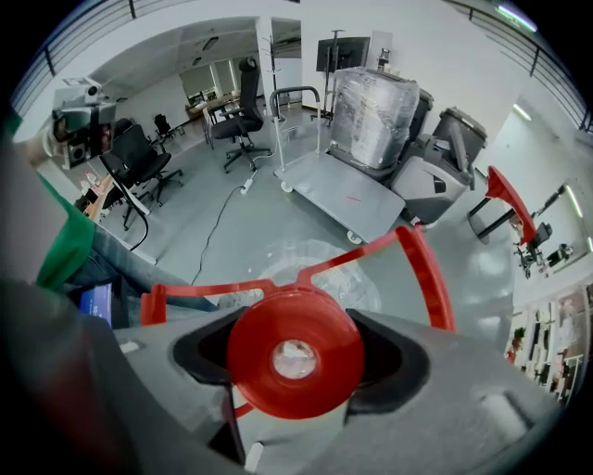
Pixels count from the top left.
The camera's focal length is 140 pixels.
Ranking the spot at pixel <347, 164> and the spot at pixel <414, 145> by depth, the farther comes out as the spot at pixel <347, 164>.
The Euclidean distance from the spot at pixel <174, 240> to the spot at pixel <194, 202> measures 0.5 m.
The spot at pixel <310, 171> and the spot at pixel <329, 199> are 0.4 m apart.
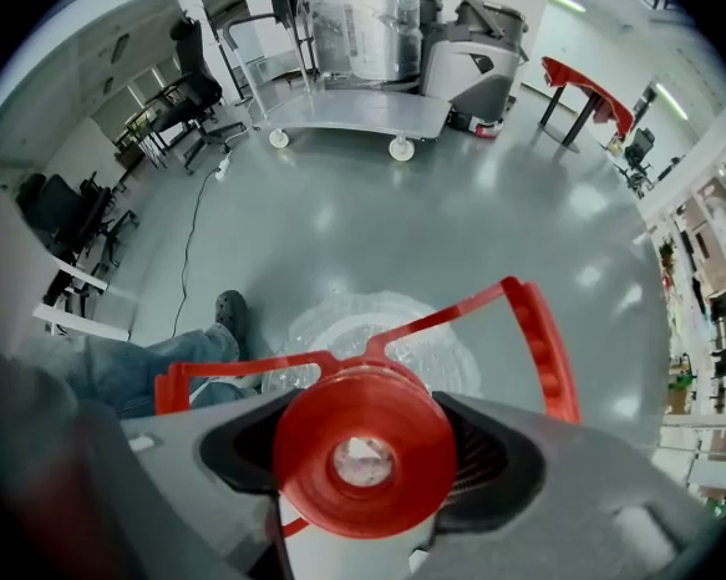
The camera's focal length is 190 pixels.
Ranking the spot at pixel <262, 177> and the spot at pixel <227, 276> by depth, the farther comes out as the spot at pixel <262, 177>.
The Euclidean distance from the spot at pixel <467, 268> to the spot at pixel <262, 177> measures 1.1 m.
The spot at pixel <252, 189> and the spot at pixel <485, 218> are 1.2 m apart.
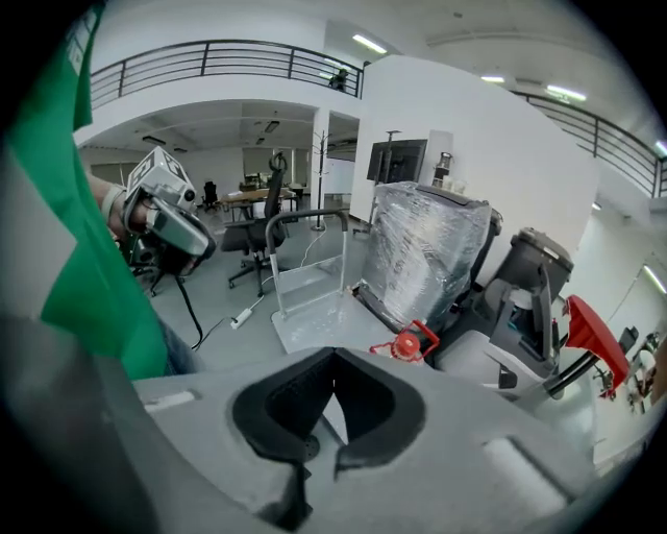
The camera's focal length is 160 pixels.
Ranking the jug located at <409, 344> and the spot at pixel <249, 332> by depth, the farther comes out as the spot at pixel <249, 332>.
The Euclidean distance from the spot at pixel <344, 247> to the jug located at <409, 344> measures 0.8 m.
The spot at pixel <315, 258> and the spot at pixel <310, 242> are 0.5 m apart.
